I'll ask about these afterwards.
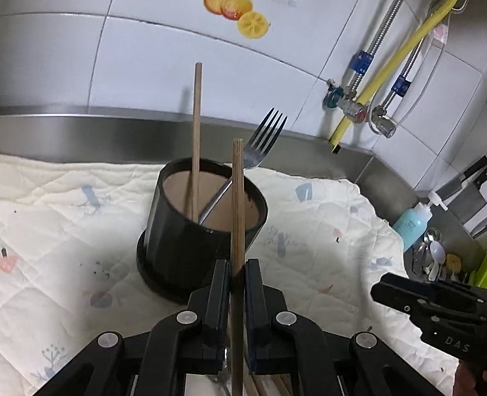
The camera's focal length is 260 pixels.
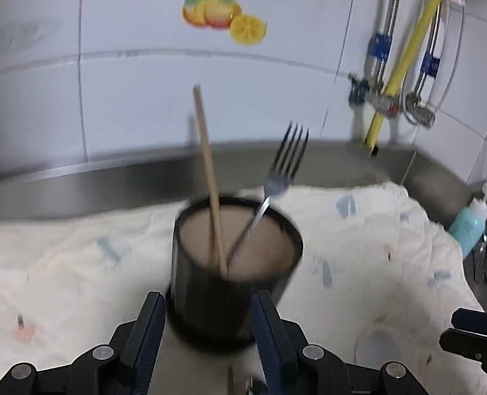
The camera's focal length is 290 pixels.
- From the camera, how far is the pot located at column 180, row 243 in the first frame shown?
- The depth of the pot located at column 180, row 243 in the first frame shown is 20.5 cm.
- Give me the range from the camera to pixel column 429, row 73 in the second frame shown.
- The distance from the camera to pixel column 429, row 73 in the second frame shown comes out to 39.8 cm.
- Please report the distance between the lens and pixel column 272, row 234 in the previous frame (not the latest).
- Seen from the camera, pixel column 272, row 234 in the previous frame (not the latest) lies at a depth of 39.2 cm.
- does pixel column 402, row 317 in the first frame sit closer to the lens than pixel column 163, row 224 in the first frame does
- no
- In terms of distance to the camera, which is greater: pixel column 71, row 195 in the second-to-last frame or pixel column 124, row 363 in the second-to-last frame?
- Between pixel column 71, row 195 in the second-to-last frame and pixel column 124, row 363 in the second-to-last frame, the one lying at greater depth is pixel column 71, row 195 in the second-to-last frame.
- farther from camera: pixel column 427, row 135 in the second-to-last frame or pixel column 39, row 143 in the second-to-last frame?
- Between pixel column 427, row 135 in the second-to-last frame and pixel column 39, row 143 in the second-to-last frame, the more distant from the lens is pixel column 427, row 135 in the second-to-last frame.
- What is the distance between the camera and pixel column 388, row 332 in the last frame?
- The depth of pixel column 388, row 332 in the last frame is 28.9 cm.
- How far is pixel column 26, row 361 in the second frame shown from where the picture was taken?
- The distance from the camera to pixel column 26, row 361 in the second frame shown is 17.2 cm.
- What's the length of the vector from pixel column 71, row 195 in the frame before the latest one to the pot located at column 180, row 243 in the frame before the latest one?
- Between pixel column 71, row 195 in the frame before the latest one and the pot located at column 180, row 243 in the frame before the latest one, the distance is 18.0 cm.
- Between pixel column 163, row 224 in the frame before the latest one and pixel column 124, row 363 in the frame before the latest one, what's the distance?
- Pixel column 163, row 224 in the frame before the latest one and pixel column 124, row 363 in the frame before the latest one sit about 15.0 cm from each other.
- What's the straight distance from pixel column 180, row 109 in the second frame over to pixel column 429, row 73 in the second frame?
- Straight-line distance, pixel column 180, row 109 in the second frame to pixel column 429, row 73 in the second frame: 44.0 cm.
